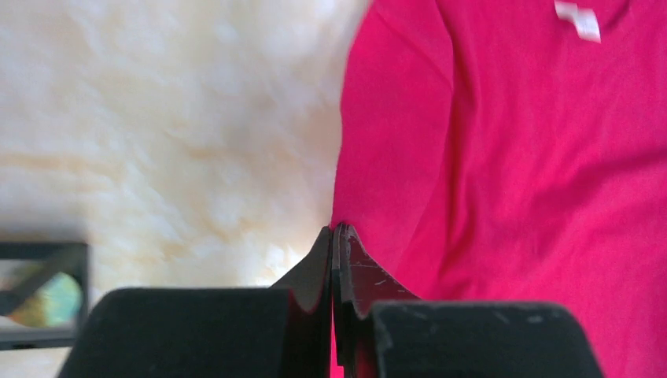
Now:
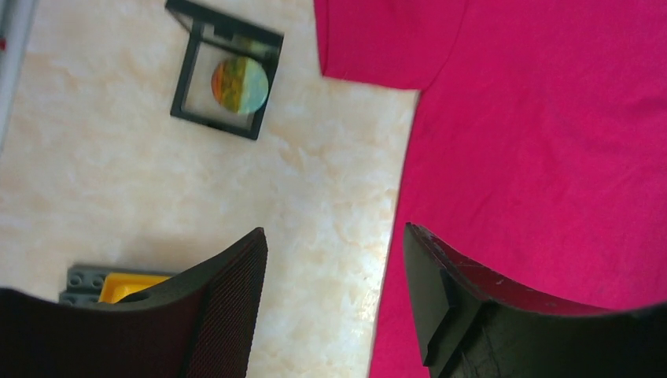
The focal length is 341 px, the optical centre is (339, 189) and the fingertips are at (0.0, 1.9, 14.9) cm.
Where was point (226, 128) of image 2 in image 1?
[40, 344]
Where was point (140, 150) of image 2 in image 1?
out of view
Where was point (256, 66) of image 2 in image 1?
[56, 277]
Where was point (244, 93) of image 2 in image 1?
[47, 304]
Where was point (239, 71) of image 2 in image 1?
[33, 291]
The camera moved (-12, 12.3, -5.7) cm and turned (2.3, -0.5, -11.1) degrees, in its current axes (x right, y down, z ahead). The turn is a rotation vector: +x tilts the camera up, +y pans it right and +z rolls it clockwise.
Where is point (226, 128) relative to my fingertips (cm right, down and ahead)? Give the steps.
In image 1: (40, 344)
Lens distortion: small
Without the rotation = (40, 344) rotated by (-2.3, 0.5, 11.1) degrees = (15, 298)
Shift in x = 15 − 226 = -211 px
Pixels from centre = 15 − 339 = -324 px
Depth = (focal length × move right − pixels from centre × move ahead) / shift = (341 × (-12) − (-324) × (-5.7)) / (-211) = (-4092 − 1846.8) / (-211) = -5938.8 / (-211) = 28.1 cm
Right of the camera = (x − centre x) × depth / focal length = (226 − 339) × 28.1 / 341 = -9.3 cm
Down from the camera = (y − centre y) × depth / focal length = (128 − 189) × 28.1 / 341 = -5.0 cm
From the fingertips = (right, down, depth) − fingertips = (-9.3, -5.0, 28.1) − (0.0, 1.9, 14.9) = (-9.3, -6.9, 13.2) cm
Would the fingertips close on that exact spot? no
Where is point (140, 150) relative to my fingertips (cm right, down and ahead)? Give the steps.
In image 1: out of view, so can't triangulate
Depth ≈ 27.3 cm
Right of the camera ≈ -16.1 cm
Down from the camera ≈ -3.2 cm
From the fingertips = (right, down, depth) − fingertips = (-16.1, -3.2, 27.3) − (0.0, 1.9, 14.9) = (-16.1, -5.1, 12.4) cm
Would the fingertips close on that exact spot? no
